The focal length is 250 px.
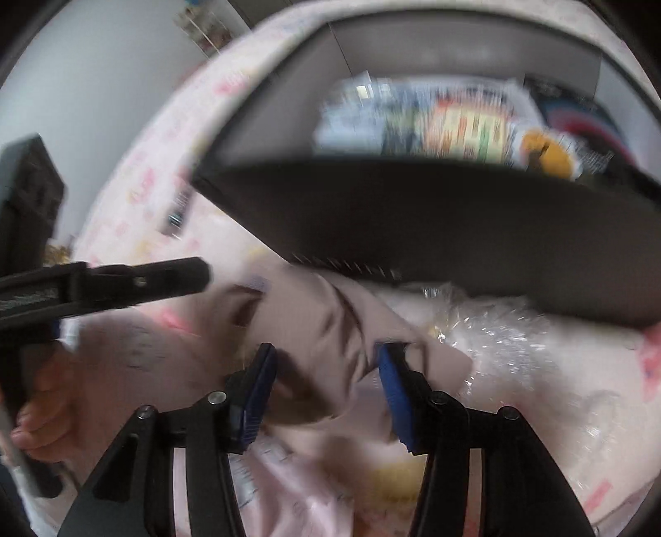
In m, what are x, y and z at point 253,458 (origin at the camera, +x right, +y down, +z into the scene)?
(-0.044, 0.104, 0.119)

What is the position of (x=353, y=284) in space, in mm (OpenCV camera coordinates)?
(13, 2, 129)

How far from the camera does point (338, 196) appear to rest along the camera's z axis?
75 mm

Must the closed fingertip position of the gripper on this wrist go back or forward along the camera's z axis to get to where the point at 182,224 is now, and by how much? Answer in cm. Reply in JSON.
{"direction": "forward", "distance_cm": 10.7}

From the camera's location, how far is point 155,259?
0.775 ft

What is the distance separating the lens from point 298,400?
117 mm

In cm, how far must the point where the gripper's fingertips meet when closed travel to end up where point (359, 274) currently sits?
4.3

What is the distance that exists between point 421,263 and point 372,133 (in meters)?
0.083

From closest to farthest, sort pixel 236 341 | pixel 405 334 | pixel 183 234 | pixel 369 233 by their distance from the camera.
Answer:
pixel 369 233 < pixel 405 334 < pixel 236 341 < pixel 183 234

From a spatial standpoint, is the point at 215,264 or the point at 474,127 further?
the point at 215,264

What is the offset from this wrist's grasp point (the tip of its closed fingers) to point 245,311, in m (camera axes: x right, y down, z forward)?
(-0.049, -0.019, 0.013)

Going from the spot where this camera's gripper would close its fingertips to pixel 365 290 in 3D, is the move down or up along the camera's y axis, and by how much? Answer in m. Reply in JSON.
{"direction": "up", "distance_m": 0.032}

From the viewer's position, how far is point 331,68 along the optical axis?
16.3cm

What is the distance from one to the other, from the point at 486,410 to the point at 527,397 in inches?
0.86

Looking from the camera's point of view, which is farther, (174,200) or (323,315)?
(174,200)

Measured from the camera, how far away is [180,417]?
0.064 meters

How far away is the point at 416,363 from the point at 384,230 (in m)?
0.060

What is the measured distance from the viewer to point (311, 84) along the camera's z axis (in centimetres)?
14.7

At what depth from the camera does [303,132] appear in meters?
0.144

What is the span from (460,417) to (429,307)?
0.064 meters

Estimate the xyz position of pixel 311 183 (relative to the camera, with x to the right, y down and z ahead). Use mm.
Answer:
(-5, -29, 73)

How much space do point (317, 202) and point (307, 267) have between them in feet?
0.212

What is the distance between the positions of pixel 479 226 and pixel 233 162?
8.0 centimetres

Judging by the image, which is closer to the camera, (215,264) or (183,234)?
(215,264)

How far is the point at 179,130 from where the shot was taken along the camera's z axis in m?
0.354

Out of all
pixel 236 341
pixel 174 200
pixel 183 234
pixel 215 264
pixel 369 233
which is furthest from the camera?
pixel 174 200

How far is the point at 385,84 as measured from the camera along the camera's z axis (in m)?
0.144
